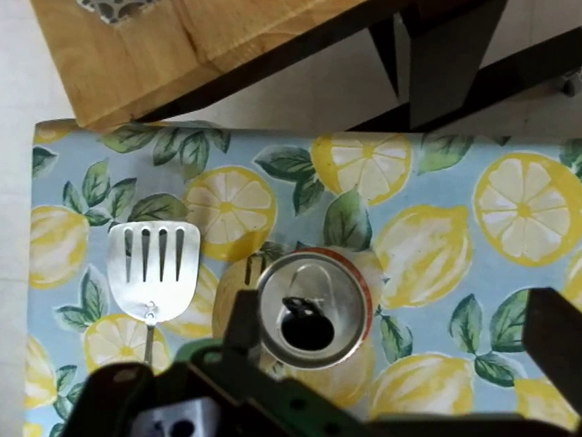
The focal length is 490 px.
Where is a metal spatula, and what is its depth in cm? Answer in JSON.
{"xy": [154, 247], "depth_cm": 38.1}
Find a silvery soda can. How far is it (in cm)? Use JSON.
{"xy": [313, 290], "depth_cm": 22.7}
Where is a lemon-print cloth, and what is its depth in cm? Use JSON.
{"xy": [469, 220], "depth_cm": 35.7}
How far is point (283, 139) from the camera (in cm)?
38.4
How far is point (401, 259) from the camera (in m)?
0.37
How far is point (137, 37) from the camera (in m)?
0.33
